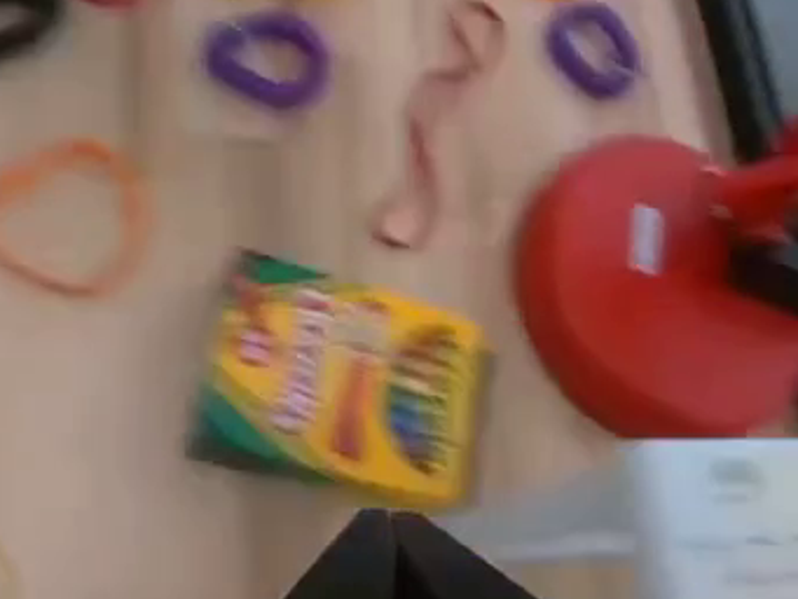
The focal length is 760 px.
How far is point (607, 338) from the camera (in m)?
0.31
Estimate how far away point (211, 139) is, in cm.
30.9
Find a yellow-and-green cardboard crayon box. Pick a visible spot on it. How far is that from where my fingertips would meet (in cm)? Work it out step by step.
Where the fingertips would meet: at (403, 538), depth: about 10.9 cm
Yellow-and-green cardboard crayon box: at (347, 366), depth: about 26.9 cm
Ahead = object depth - fingertip depth = 26.9 - 10.9 = 16.0 cm
Right of the fingertips: about -0.4 cm
Down from the fingertips: about -3.3 cm
Straight-line distance = sqrt(ahead^2 + right^2 + down^2) = sqrt(16.0^2 + (-0.4)^2 + (-3.3)^2) = 16.3 cm
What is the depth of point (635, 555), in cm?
16.2
